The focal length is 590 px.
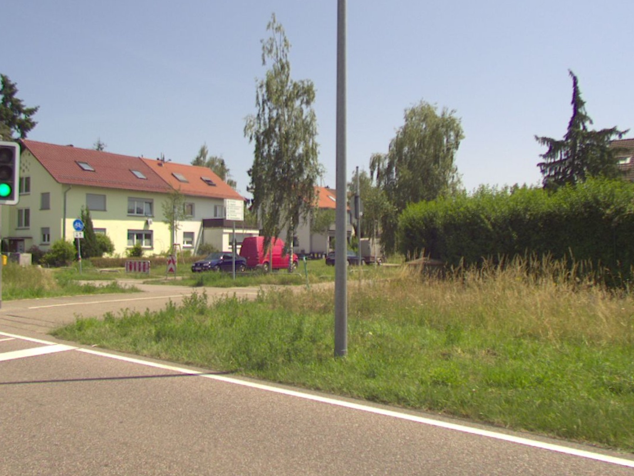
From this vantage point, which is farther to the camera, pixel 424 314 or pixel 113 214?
pixel 113 214

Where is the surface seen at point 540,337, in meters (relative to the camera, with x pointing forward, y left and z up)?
(8.52, -3.08, -1.34)

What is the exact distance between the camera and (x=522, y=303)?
10.4 metres

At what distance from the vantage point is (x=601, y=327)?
8.42 meters

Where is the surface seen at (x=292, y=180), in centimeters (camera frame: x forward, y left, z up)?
(2644, 114, 251)

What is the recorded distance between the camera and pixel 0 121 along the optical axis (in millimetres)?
67179

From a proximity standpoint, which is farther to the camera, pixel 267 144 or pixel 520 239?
pixel 267 144

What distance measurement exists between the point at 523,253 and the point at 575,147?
23.8m

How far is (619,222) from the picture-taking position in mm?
16448

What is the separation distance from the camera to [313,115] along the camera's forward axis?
27.1 m

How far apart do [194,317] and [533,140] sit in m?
32.5

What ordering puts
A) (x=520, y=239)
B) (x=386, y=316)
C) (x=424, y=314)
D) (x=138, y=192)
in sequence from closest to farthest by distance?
(x=424, y=314)
(x=386, y=316)
(x=520, y=239)
(x=138, y=192)

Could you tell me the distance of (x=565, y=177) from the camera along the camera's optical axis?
38723 millimetres

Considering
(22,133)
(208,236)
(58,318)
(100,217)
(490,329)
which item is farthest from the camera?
(22,133)

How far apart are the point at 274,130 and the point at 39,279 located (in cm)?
1249

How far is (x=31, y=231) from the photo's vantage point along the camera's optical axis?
4578cm

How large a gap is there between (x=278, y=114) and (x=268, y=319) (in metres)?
18.1

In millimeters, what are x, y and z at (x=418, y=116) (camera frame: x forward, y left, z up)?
(43950, -7363, 8727)

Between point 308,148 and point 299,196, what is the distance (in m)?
2.14

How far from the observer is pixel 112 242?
47.8 meters

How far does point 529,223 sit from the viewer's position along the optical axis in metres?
17.9

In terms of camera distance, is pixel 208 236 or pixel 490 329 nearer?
pixel 490 329

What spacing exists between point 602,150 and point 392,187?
13.3 m
